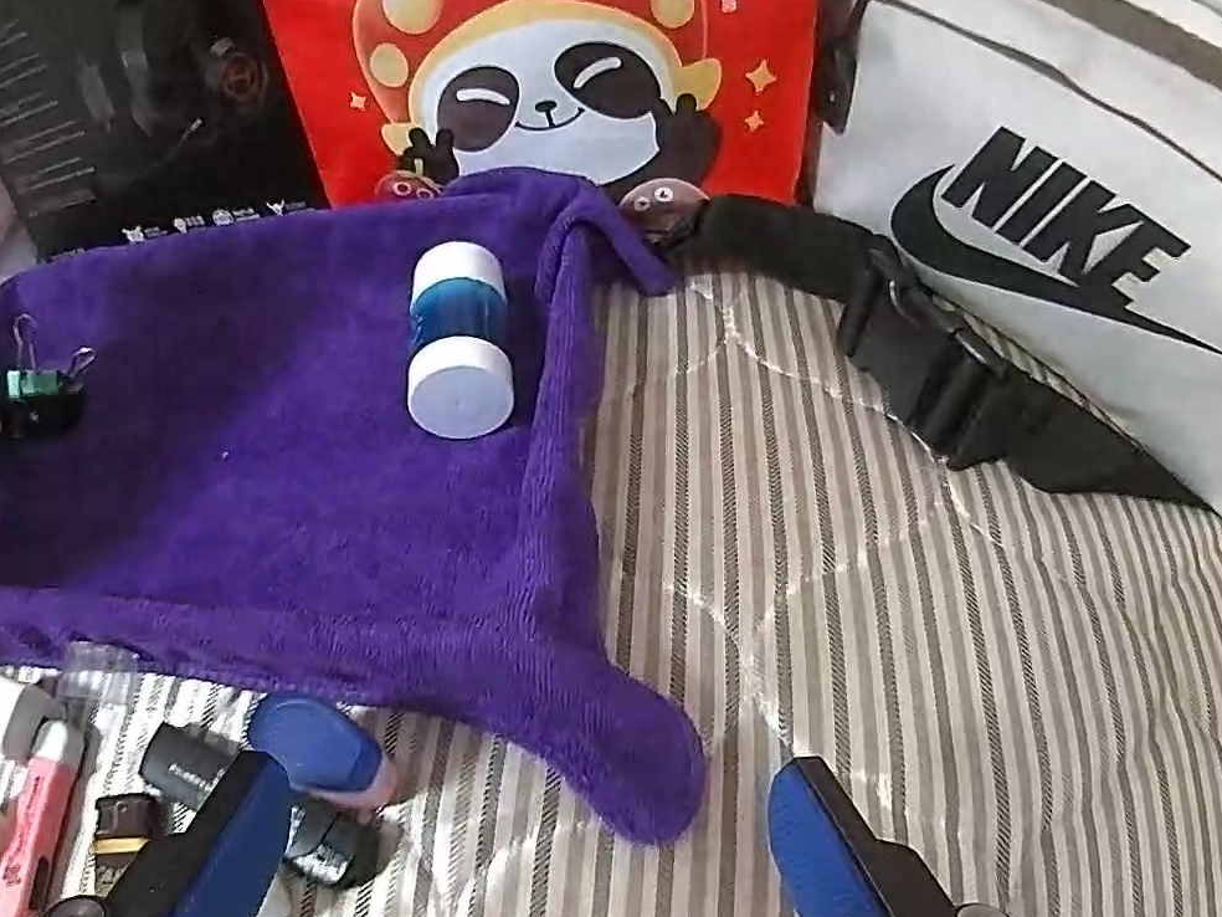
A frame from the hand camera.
Which is farther out, the black box at <97, 30> or the white Nike bag at <1036, 25>?
The black box is farther.
Exceeds 0.07m in width: the small white cap at <463, 378>? (yes/no)
no
how far apart the small white cap at <463, 378> and the black box at <97, 30>
Use m.
Around 0.28m.
